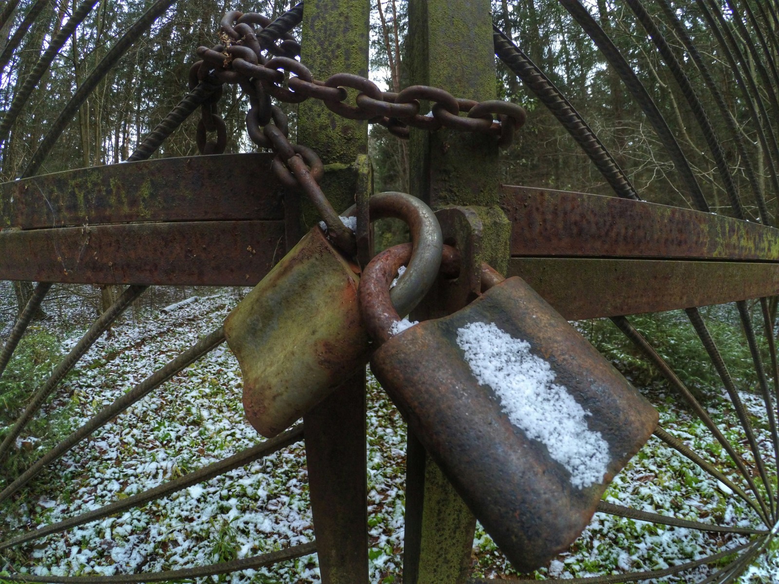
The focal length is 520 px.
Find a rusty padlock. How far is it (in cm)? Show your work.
Pixel: (509, 407)
Opposite edges: (373, 260), (595, 508)
Apparent size = √((595 − 373)² + (508 − 260)²) = 333 px
Physical size ≈ 9.9 cm
Depth = focal length × physical size ÷ apparent size = 520 × 9.9 ÷ 333 = 15.5 cm
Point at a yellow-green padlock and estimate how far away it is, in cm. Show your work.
Pixel: (318, 319)
Opposite edges: (243, 403), (423, 204)
Apparent size = √((423 − 243)² + (403 − 204)²) = 268 px
Physical size ≈ 9.2 cm
Depth = focal length × physical size ÷ apparent size = 520 × 9.2 ÷ 268 = 17.9 cm
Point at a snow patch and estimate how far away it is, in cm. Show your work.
Pixel: (535, 400)
Opposite edges: (468, 324), (602, 480)
Apparent size = √((602 − 468)² + (480 − 324)²) = 206 px
Physical size ≈ 6.2 cm
Depth = focal length × physical size ÷ apparent size = 520 × 6.2 ÷ 206 = 15.7 cm
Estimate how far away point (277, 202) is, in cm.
23.1
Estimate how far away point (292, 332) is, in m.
0.179
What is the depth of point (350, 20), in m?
0.227
